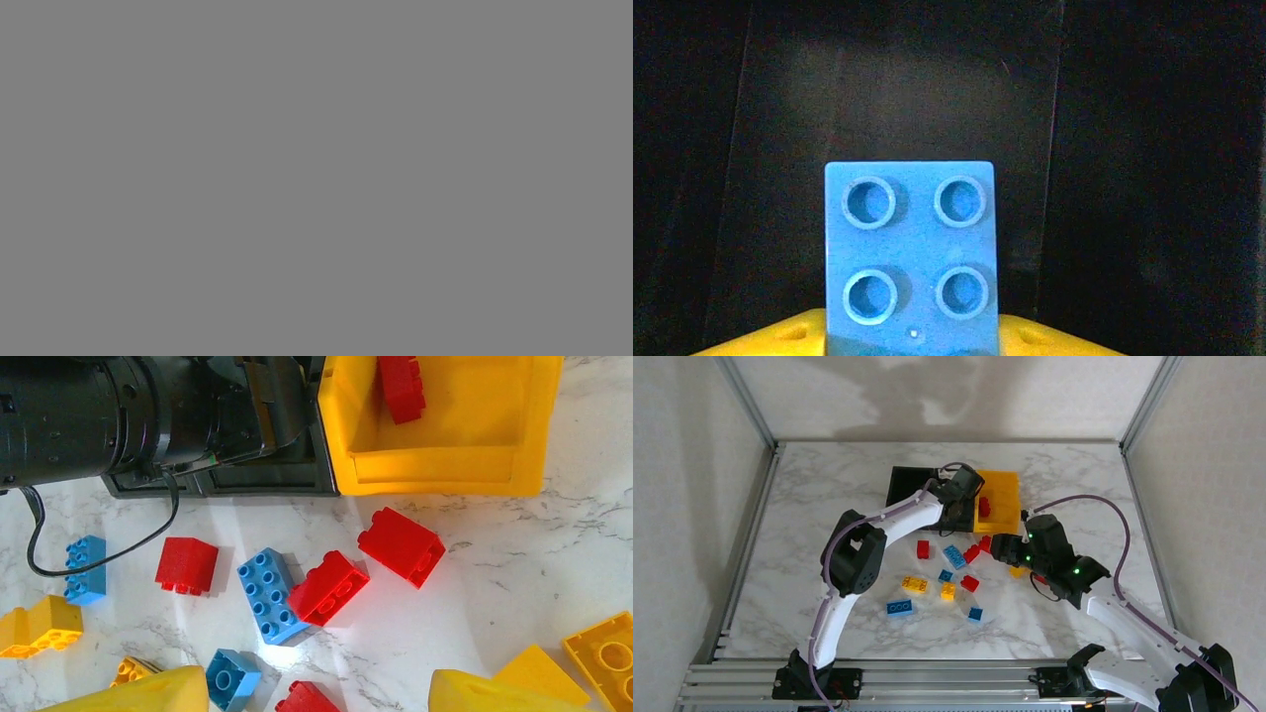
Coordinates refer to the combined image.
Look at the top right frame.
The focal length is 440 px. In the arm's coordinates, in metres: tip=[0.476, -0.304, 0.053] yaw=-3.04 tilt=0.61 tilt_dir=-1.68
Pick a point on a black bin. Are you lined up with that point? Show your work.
Black bin: at (891, 72)
Going straight down, the gripper lands at: (915, 337)
Offset right in the image ≈ -0.003 m
Offset up in the image ≈ 0.073 m
Image right, in the arm's axes = (cos(yaw), sin(yaw)) = (cos(-3.04), sin(-3.04)) = (-0.995, -0.101)
Image up, in the arm's axes = (-sin(yaw), cos(yaw)) = (0.101, -0.995)
Move = offset right × image right + offset up × image up = -0.003 × (-0.995, -0.101) + 0.073 × (0.101, -0.995) = (0.010, -0.072) m
Goal = tip + move = (0.476, -0.304) + (0.010, -0.072) = (0.486, -0.376) m
Length of the move = √(0.010² + (-0.072)²) = 0.073 m
Lined up (within 0.02 m)? 0.073 ≥ 0.02, so no
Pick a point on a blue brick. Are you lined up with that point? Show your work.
Blue brick: at (910, 271)
Going straight down, the gripper lands at: (915, 337)
Offset right in the image ≈ -0.003 m
Offset up in the image ≈ 0.016 m
Image right, in the arm's axes = (cos(yaw), sin(yaw)) = (cos(-3.04), sin(-3.04)) = (-0.995, -0.101)
Image up, in the arm's axes = (-sin(yaw), cos(yaw)) = (0.101, -0.995)
Move = offset right × image right + offset up × image up = -0.003 × (-0.995, -0.101) + 0.016 × (0.101, -0.995) = (0.005, -0.016) m
Goal = tip + move = (0.476, -0.304) + (0.005, -0.016) = (0.481, -0.320) m
Length of the move = √(0.005² + (-0.016)²) = 0.017 m
Lined up (within 0.02 m)? 0.017 < 0.02, so yes
